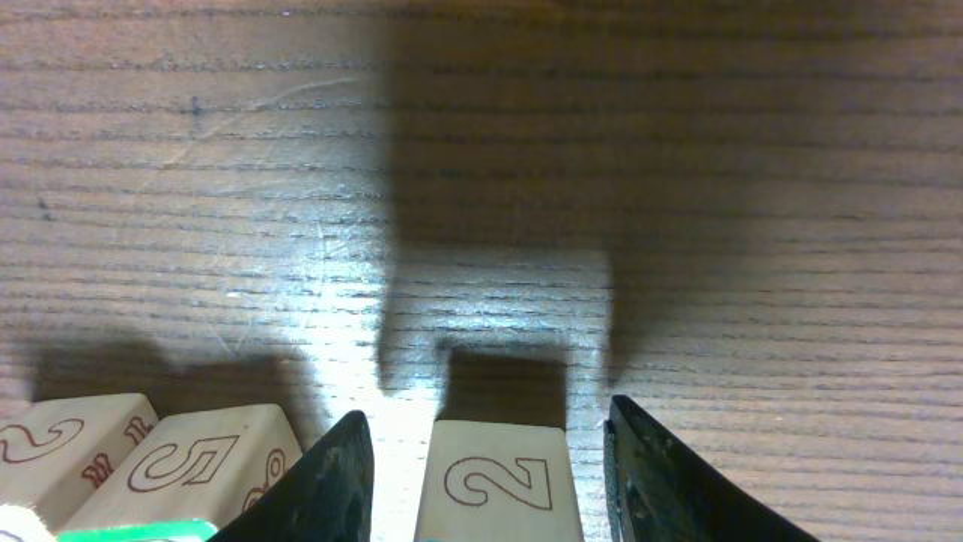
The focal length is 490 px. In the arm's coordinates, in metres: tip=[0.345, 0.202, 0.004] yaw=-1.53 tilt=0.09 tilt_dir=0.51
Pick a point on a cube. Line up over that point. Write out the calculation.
Cube: pixel (500, 487)
Going straight down, the gripper lands at: (475, 448)
Error right in the image ≈ 0.005 m
Error up in the image ≈ -0.003 m
Image right, in the arm's axes = (cos(yaw), sin(yaw)) = (cos(-1.53), sin(-1.53)) = (0.041, -0.999)
Image up, in the arm's axes = (-sin(yaw), cos(yaw)) = (0.999, 0.041)
Move = error right · image right + error up · image up = 0.005 · (0.041, -0.999) + (-0.003) · (0.999, 0.041) = (-0.003, -0.005) m
Goal = tip + move = (0.345, 0.202) + (-0.003, -0.005) = (0.342, 0.197) m
Distance to move = √((-0.003)² + (-0.005)²) = 0.006 m
Lined up before moving (within 0.02 m)? 0.006 < 0.02, so yes
